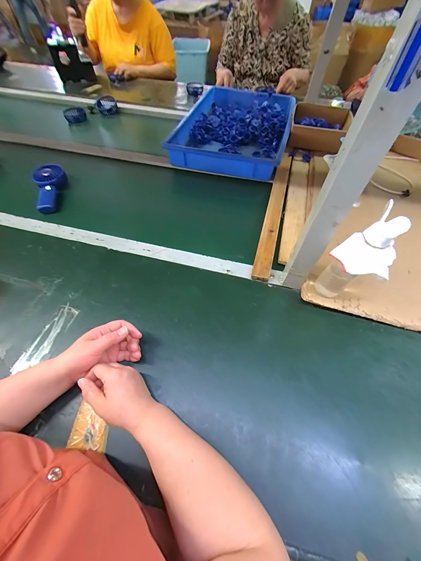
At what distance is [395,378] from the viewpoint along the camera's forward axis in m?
0.385

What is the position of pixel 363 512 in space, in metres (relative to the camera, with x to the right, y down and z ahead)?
(0.201, 0.305, 0.294)

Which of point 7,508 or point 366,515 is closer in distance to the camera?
point 7,508

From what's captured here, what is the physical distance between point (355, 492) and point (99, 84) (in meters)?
1.811

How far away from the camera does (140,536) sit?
203 mm

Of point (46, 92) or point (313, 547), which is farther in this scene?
point (46, 92)

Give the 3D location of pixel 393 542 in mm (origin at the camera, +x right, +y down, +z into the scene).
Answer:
(230, 330, 280)

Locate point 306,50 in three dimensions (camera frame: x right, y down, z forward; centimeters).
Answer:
(49.0, -117.7, 113.9)

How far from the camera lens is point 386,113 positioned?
0.725ft

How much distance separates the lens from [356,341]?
0.420 m

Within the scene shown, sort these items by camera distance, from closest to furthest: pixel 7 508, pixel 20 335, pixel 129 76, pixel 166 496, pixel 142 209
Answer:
pixel 7 508 < pixel 166 496 < pixel 20 335 < pixel 142 209 < pixel 129 76

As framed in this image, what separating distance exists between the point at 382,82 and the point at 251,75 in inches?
56.35

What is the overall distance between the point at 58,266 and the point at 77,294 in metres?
0.108

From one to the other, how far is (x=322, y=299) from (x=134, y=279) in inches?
16.06

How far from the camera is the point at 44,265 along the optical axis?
0.543 metres

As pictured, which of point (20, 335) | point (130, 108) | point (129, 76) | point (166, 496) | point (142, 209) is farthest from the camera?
point (129, 76)

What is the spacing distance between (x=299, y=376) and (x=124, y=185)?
884mm

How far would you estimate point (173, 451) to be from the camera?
0.280m

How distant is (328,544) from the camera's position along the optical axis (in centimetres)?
27.7

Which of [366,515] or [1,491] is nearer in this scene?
[1,491]

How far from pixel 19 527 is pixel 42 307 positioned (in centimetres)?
38.4

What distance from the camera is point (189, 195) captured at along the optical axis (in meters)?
0.892

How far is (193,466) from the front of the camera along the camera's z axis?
26.8cm
